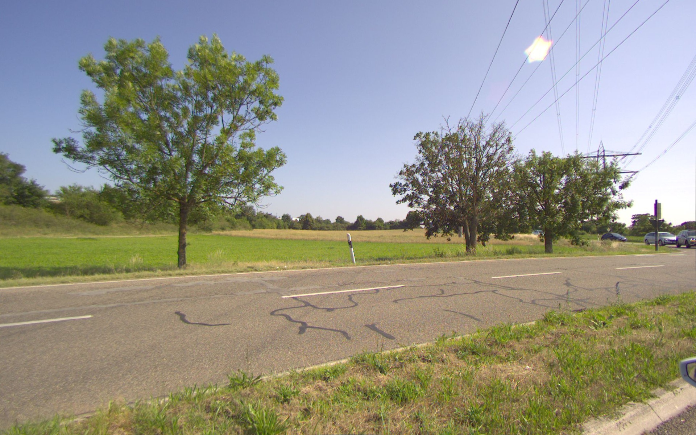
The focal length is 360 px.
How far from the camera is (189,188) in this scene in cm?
1062

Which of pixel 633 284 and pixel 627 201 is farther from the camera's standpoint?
pixel 627 201

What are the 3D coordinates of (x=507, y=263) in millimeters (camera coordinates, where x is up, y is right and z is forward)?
(-1445, 5450, 12411)

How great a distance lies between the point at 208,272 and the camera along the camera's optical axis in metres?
9.35

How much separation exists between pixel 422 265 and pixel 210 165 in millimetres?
8551

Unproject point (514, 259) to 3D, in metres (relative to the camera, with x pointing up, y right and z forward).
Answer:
(-1.45, 6.25, 13.59)

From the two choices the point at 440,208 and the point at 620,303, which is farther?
the point at 440,208

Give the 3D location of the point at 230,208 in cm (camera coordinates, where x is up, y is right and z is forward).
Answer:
(36, -382, 1129)

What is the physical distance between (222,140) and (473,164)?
11.4m

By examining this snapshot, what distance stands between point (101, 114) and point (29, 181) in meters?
53.6

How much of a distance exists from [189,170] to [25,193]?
174 feet

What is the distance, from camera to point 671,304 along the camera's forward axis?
5.86 m

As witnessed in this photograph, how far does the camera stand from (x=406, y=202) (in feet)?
66.4

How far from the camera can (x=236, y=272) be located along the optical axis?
371 inches

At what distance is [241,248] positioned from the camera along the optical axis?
1018 inches

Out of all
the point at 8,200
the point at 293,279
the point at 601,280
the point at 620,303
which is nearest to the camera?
the point at 620,303

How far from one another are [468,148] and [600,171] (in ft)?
23.8

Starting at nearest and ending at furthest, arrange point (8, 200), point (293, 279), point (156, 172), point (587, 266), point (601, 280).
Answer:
point (293, 279) < point (601, 280) < point (156, 172) < point (587, 266) < point (8, 200)

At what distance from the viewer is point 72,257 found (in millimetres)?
16640

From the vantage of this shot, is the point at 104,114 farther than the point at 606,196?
No

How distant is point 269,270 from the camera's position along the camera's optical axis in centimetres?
982

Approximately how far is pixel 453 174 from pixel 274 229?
56153 millimetres

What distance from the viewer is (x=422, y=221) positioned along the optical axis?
17477 millimetres
